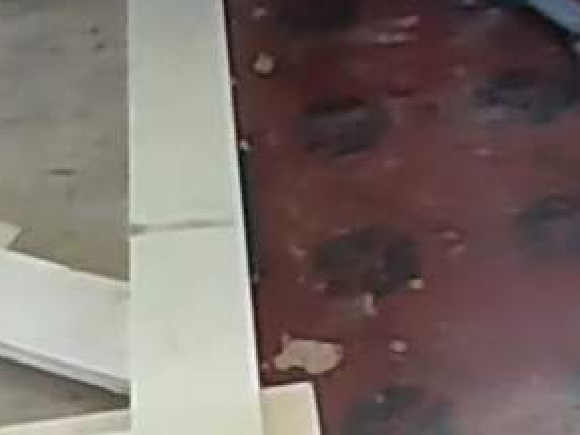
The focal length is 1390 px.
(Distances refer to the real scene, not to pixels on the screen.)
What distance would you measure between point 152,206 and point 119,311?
96mm

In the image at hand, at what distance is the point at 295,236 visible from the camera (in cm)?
91.3

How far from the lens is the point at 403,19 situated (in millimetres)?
1093

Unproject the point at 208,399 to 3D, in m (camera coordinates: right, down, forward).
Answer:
(-0.043, 0.097, 0.740)

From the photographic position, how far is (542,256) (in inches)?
34.13

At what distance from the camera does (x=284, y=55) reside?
1074mm

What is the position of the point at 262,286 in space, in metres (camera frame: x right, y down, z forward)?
(-0.017, 0.044, 0.880)

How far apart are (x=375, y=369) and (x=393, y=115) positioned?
24.5 centimetres

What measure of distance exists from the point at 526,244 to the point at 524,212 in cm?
3.1

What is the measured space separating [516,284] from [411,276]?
6.6 cm

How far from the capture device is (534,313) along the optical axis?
32.77 inches

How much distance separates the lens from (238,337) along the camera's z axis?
0.773m

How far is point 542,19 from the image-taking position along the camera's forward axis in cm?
105.3

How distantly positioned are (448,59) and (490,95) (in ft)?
0.183

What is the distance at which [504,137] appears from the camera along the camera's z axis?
96.2 cm

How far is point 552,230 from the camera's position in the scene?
882mm

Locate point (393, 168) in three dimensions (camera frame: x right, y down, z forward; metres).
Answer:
(0.071, -0.034, 0.956)

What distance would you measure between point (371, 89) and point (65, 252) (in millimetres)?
261
